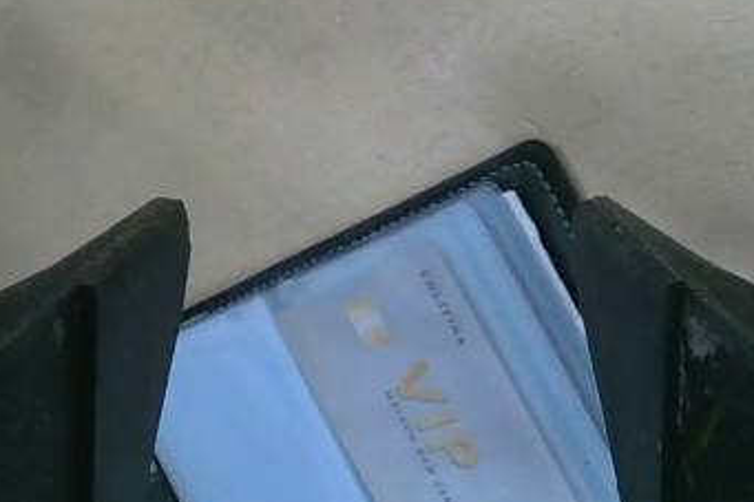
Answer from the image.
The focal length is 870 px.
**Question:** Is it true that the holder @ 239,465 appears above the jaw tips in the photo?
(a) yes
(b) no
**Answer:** b

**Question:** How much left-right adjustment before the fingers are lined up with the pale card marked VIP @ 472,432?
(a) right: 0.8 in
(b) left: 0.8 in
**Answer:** a

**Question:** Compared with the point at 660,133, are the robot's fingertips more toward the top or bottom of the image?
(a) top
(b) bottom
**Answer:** b

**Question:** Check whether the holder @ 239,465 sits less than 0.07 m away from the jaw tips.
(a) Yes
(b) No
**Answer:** b

